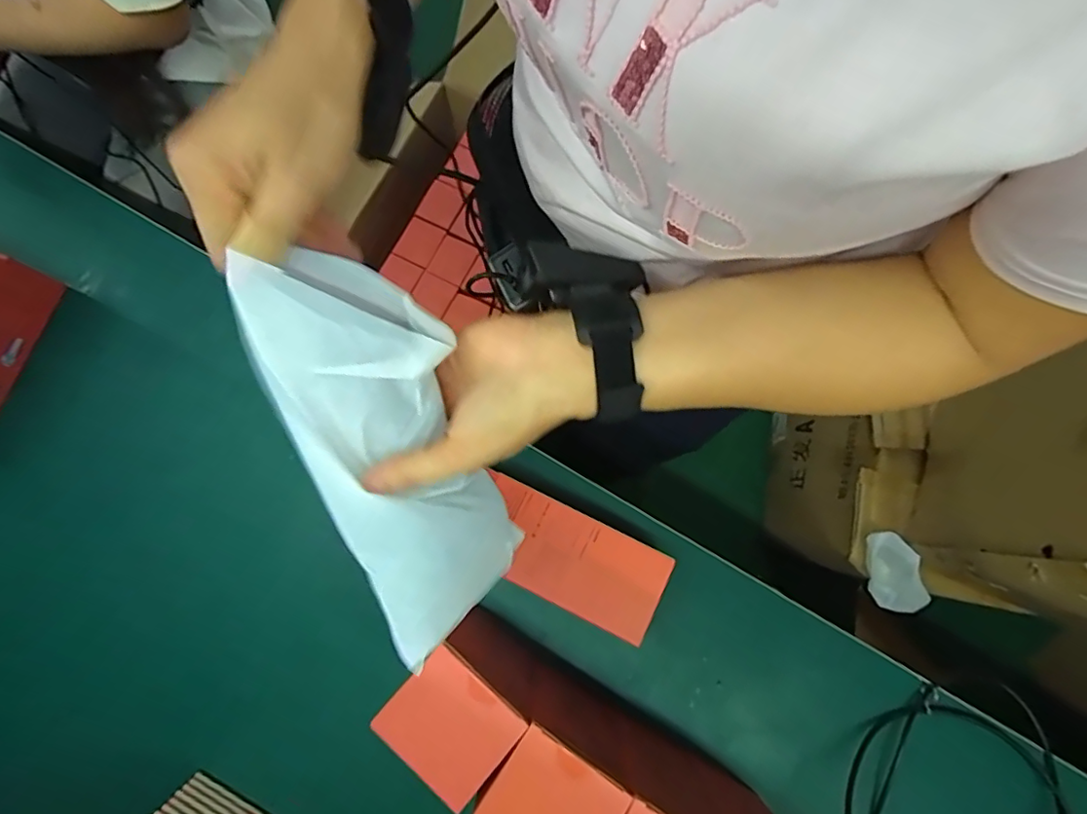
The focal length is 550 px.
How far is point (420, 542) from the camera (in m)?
0.28
